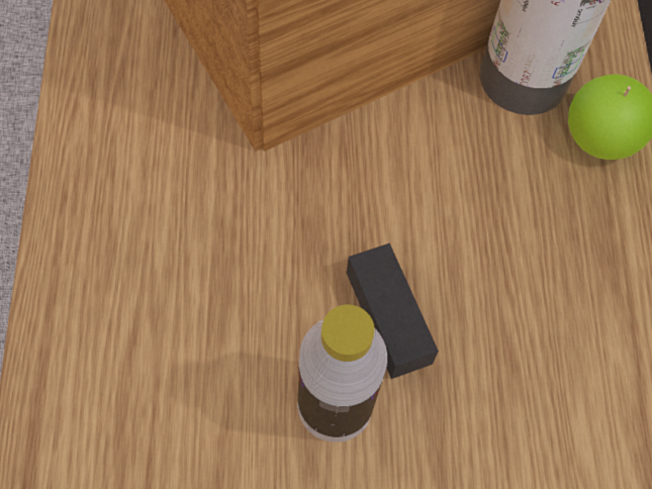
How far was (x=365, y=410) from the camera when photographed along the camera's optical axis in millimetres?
619

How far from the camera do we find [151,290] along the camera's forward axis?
0.718m

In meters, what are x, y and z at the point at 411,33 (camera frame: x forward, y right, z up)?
(0.735, 0.066, 0.163)

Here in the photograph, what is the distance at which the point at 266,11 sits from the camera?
61.4 cm

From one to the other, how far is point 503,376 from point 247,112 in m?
0.278

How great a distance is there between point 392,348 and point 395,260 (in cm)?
6.8

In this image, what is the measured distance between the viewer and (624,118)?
72.9 centimetres

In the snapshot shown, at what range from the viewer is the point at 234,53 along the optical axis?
2.262 ft

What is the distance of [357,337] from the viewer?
539 mm

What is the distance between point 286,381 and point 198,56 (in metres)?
0.294

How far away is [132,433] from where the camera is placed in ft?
2.206

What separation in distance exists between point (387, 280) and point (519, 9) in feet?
0.723

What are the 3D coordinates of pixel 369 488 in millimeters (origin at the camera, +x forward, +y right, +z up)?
(663, 30, -169)

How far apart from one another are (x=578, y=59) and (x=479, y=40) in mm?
96

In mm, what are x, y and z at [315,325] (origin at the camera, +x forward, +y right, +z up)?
(586, -6, -50)

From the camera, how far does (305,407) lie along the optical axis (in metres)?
0.634

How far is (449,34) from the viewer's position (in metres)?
0.767

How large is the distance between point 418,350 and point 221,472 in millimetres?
162
